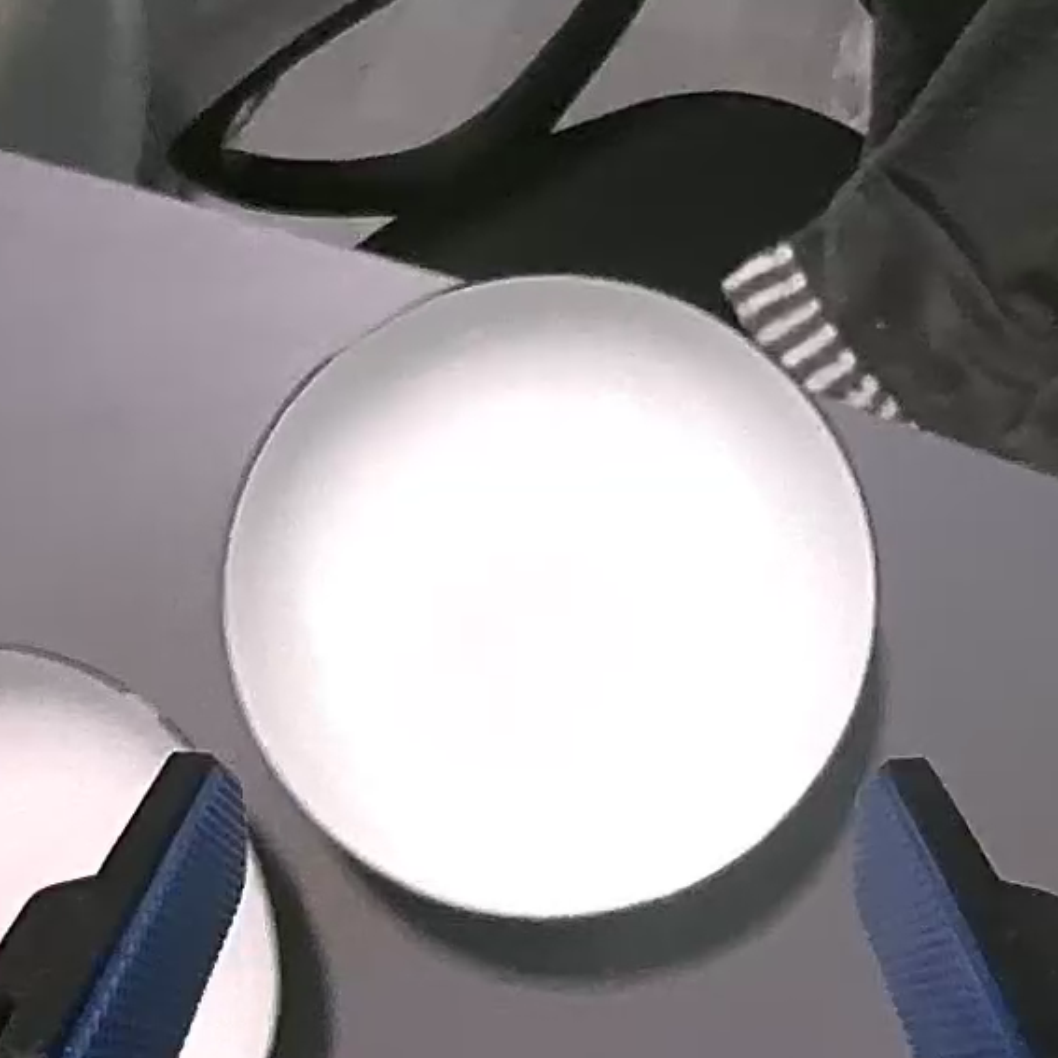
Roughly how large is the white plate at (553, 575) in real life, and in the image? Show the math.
Real size ≈ 16.6 cm
Edges: (224, 598), (876, 598)
Size in pixels = 876 - 224 = 652 px
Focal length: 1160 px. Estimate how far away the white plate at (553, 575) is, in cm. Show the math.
Distance = focal length × real size / size in pixels = 1160 × 16.6 / 652 = 29.5 cm
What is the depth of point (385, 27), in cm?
116.1
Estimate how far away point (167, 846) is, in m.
0.095
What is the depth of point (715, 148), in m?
0.599
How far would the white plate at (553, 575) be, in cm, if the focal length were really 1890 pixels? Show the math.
Distance = focal length × real size / size in pixels = 1890 × 16.6 / 652 = 48.1 cm
